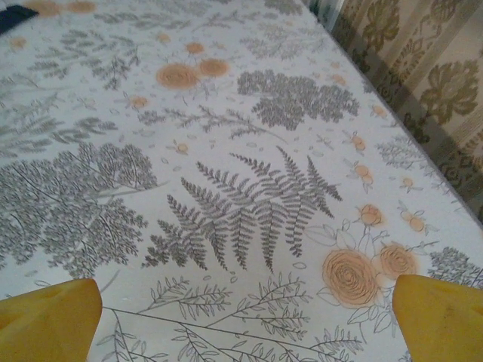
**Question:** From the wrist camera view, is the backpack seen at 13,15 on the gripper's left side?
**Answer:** Yes.

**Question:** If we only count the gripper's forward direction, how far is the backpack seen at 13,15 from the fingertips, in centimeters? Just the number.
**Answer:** 27.9

